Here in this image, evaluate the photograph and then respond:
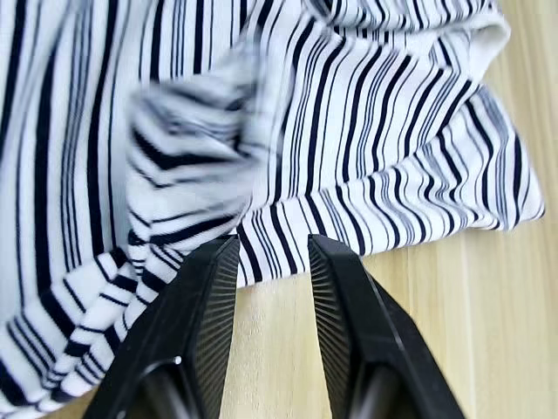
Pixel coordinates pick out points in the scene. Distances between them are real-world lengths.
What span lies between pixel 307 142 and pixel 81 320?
0.122m

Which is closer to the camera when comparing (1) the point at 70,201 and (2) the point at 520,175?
(1) the point at 70,201

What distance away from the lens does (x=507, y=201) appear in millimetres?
179

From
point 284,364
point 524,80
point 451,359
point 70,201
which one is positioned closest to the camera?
point 70,201

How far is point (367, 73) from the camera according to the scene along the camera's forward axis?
15.4 cm

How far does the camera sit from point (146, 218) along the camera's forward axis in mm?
95

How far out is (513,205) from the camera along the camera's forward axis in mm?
180

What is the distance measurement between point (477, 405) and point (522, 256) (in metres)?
0.116

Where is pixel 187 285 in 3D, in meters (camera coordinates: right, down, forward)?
(-0.022, 0.015, 0.064)

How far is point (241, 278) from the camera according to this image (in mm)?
119

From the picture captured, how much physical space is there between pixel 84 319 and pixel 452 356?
0.641ft

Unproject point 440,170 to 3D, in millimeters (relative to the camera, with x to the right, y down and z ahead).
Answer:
(105, -35, 171)

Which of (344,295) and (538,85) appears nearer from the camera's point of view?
(344,295)

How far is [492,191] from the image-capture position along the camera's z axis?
0.177 meters

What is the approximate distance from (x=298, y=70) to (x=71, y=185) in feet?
0.378

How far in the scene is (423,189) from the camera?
0.165 metres

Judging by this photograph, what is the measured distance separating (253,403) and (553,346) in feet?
0.820

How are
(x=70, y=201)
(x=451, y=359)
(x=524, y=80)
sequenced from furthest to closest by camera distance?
1. (x=524, y=80)
2. (x=451, y=359)
3. (x=70, y=201)

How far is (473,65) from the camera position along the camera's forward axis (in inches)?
7.44

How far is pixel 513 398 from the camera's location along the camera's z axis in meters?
0.180

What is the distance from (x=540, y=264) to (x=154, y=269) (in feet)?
0.930

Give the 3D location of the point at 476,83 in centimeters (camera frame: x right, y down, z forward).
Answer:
(13.2, -9.4, 17.6)

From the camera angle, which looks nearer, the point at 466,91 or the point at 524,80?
the point at 466,91
